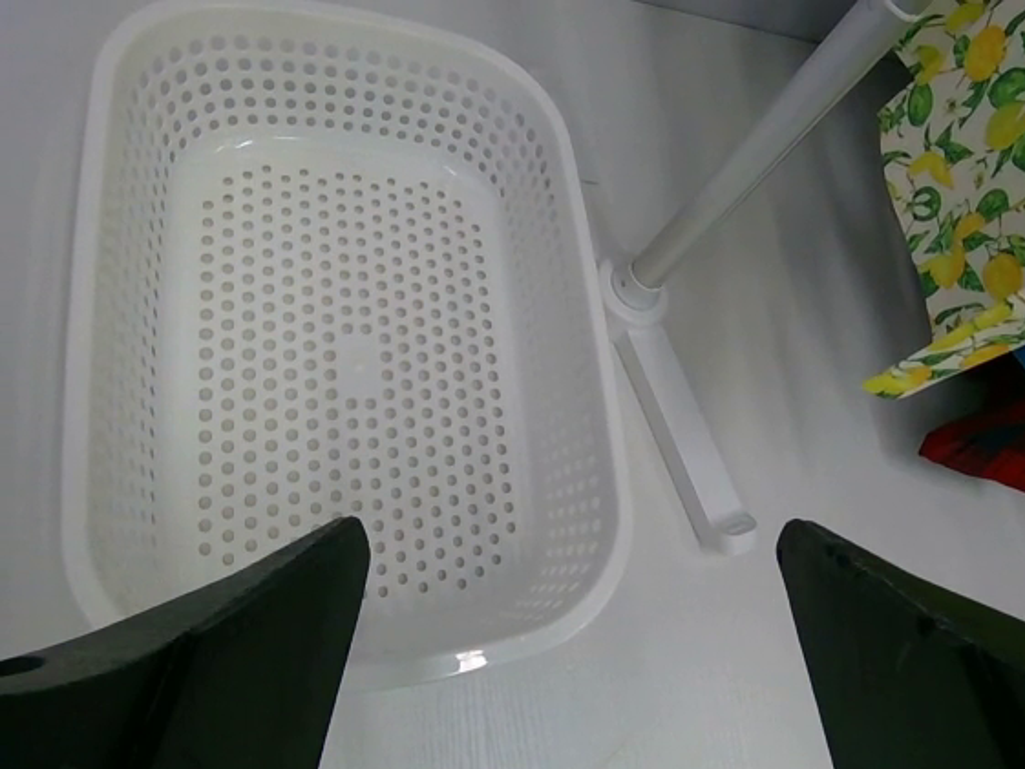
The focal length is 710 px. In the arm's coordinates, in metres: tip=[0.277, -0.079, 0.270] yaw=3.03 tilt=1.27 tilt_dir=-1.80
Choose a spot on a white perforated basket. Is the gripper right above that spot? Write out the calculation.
White perforated basket: pixel (335, 309)
Spot straight below the gripper: (422, 641)
Offset right in the picture ~ -0.063 m
Offset up in the picture ~ 0.186 m
Picture right, in the arm's axes = (cos(yaw), sin(yaw)) = (cos(3.03), sin(3.03)) = (-0.994, 0.111)
Picture up, in the arm's axes = (-sin(yaw), cos(yaw)) = (-0.111, -0.994)
Move = offset right * picture right + offset up * picture up = -0.063 * (-0.994, 0.111) + 0.186 * (-0.111, -0.994) = (0.042, -0.192) m
Goal = tip + move = (0.277, -0.079) + (0.042, -0.192) = (0.319, -0.271) m
Distance to move = sqrt(0.042**2 + (-0.192)**2) = 0.197 m
Lined up (within 0.02 m)? 0.197 >= 0.02, so no
